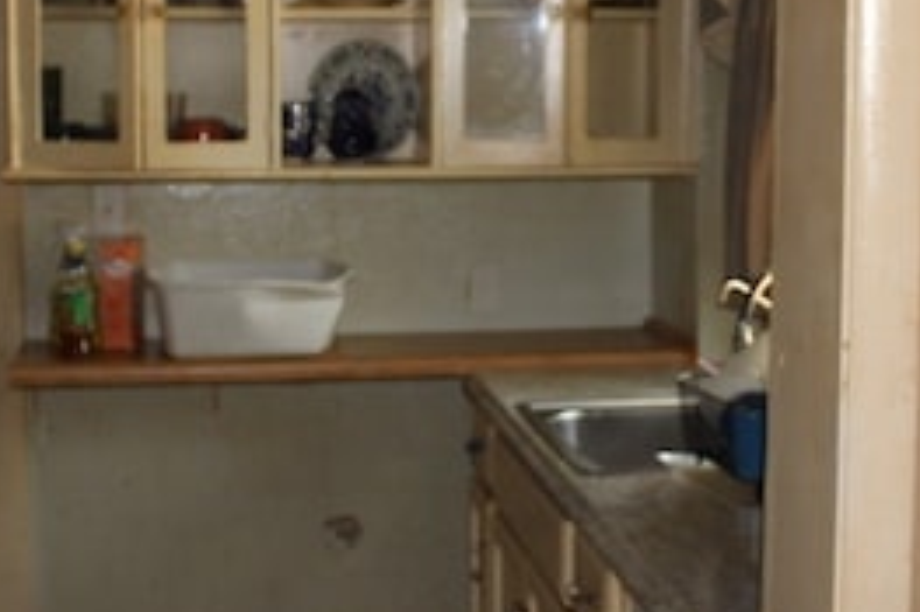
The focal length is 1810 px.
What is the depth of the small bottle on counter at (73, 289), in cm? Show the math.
Endpoints: (73, 235), (73, 358)
Actual size: about 26.0 cm
Apparent size = 358 - 235 = 123 px
Depth = focal length * actual size / apparent size = 1810 * 26.0 / 123 = 382.6 cm
